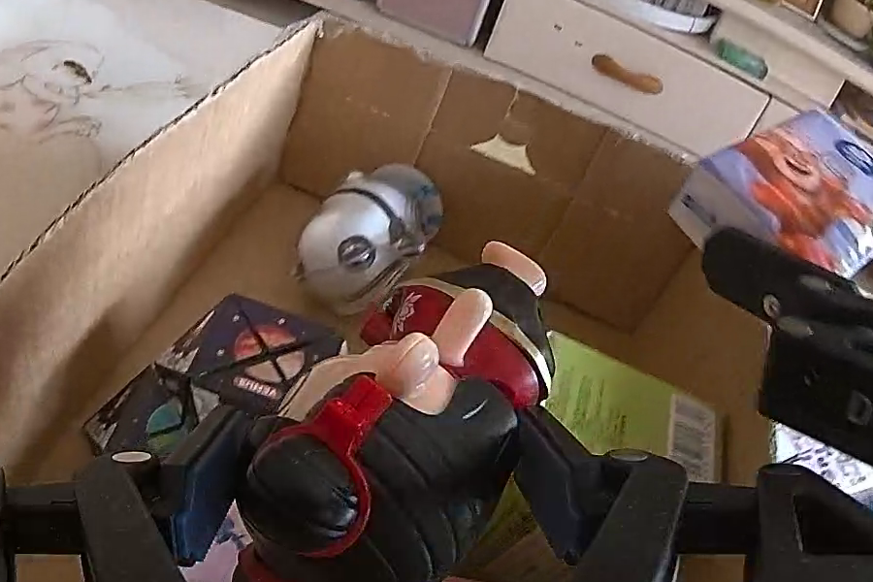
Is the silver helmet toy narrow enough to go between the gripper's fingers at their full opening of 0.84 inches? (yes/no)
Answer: No
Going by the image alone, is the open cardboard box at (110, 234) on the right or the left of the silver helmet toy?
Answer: left
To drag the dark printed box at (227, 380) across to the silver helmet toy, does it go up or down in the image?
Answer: up
